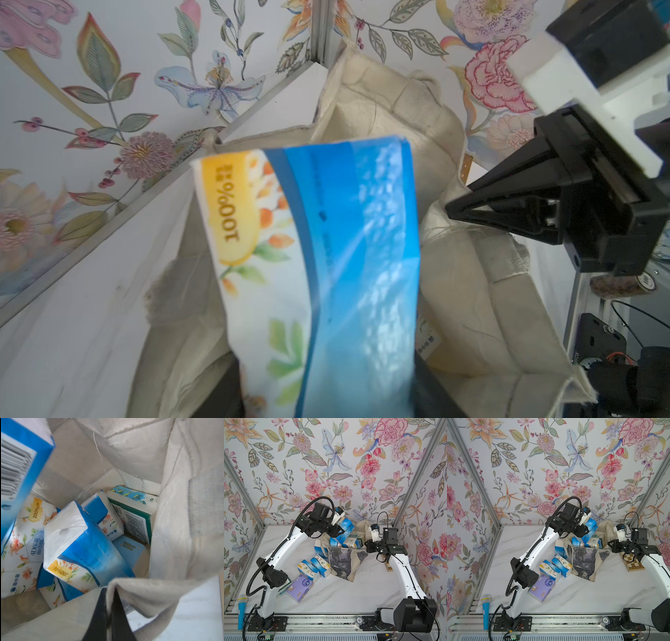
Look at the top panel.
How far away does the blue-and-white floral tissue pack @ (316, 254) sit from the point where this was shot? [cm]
About 6.3 centimetres.

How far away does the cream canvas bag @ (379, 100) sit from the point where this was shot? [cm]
About 21.2 centimetres.

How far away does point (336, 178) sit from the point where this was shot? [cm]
About 6.3 centimetres.

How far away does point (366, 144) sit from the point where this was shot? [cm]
About 6.4 centimetres.

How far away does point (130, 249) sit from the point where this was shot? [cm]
About 37.4 centimetres.

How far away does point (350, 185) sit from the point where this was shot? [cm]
About 6.3 centimetres.

